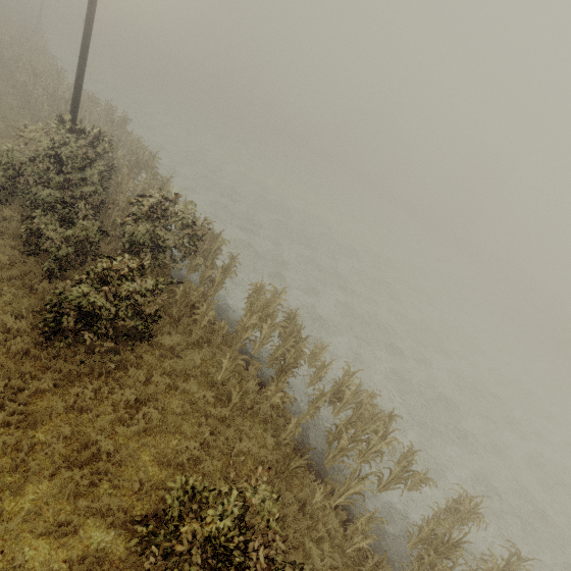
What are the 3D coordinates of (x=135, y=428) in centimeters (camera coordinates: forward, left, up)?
(737, 351, -335)

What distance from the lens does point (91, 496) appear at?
591cm

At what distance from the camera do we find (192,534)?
15.4ft

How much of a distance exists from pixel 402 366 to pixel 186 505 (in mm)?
13694

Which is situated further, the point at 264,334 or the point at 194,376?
the point at 264,334

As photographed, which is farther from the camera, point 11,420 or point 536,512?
point 536,512

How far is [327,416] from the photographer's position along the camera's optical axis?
36.8ft

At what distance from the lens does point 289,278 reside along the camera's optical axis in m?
18.6

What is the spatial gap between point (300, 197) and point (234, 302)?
25166mm

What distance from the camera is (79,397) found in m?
7.67

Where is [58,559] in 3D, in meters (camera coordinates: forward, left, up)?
(5.31, 3.91, -4.72)

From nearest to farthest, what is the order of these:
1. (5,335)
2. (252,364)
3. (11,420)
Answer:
(11,420), (5,335), (252,364)

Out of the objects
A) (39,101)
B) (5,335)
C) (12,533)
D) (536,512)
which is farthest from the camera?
(39,101)

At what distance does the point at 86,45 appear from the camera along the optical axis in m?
11.1

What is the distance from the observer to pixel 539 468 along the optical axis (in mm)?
14971

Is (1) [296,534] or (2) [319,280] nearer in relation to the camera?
(1) [296,534]

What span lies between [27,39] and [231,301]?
33791 millimetres

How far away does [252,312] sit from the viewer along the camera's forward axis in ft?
40.1

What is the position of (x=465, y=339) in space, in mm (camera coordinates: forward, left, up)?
(24220, -13212, -3967)
